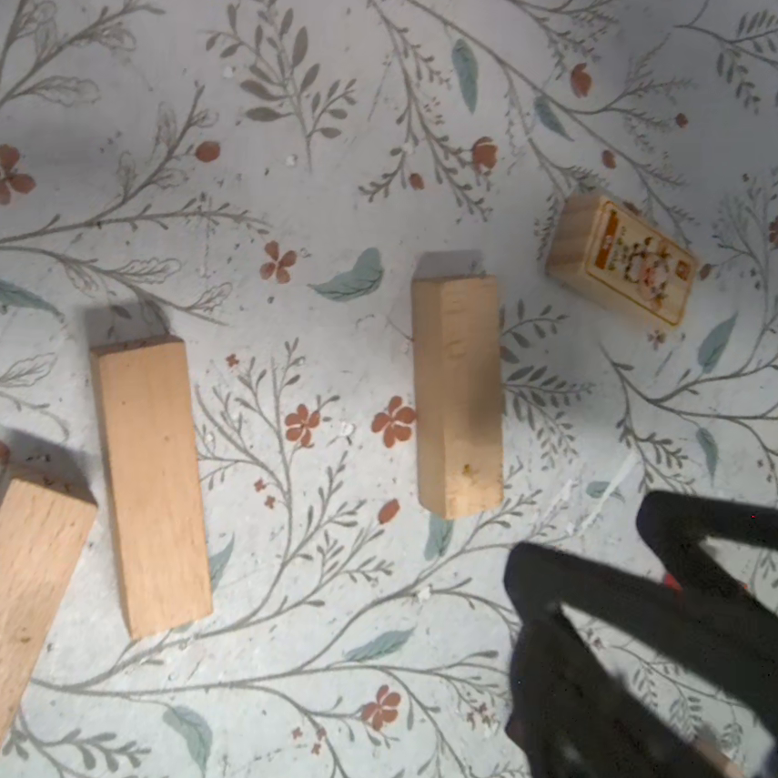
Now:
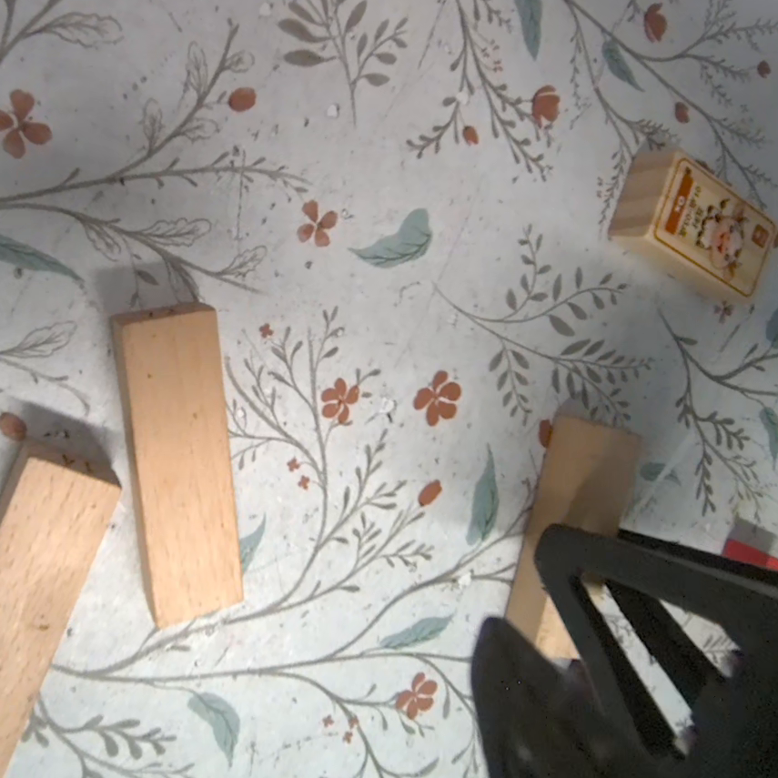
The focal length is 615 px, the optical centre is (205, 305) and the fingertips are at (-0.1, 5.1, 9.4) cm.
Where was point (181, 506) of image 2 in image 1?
[154, 524]
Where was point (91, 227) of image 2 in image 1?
[71, 267]
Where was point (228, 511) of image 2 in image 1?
[198, 529]
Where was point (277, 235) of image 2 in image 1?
[241, 272]
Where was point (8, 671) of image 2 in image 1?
out of view
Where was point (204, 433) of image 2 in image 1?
[175, 456]
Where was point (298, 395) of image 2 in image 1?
[263, 420]
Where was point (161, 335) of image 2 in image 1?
[134, 365]
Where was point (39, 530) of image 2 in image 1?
[21, 548]
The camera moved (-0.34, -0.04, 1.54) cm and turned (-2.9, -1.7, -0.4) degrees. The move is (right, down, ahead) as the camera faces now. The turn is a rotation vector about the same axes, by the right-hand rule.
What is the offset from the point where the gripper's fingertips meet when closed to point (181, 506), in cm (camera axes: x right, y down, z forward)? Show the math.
In image 1: (154, 524)
Lens distortion: small, but non-square pixels can throw off triangulation
Estimated depth ≈ 15.8 cm
Right of the camera ≈ -0.6 cm
Down from the camera ≈ 4.8 cm
From the fingertips = (right, down, depth) - fingertips = (-0.6, 4.8, 15.8) - (-0.1, 5.1, 9.4) = (-0.5, -0.3, 6.4) cm
Would the fingertips close on that exact spot? no
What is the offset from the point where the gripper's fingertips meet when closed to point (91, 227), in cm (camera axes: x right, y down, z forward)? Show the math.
In image 1: (71, 267)
Lens distortion: small
Without the rotation = (71, 267) rotated by (2.9, 1.7, 0.4) degrees = (90, 235)
Shift in y = 235 - 227 = 8 px, too small to triangulate
Estimated depth ≈ 15.5 cm
Right of the camera ≈ -2.9 cm
Down from the camera ≈ -1.8 cm
From the fingertips = (right, down, depth) - fingertips = (-2.9, -1.8, 15.5) - (-0.1, 5.1, 9.4) = (-2.8, -6.9, 6.1) cm
Would the fingertips close on that exact spot? no
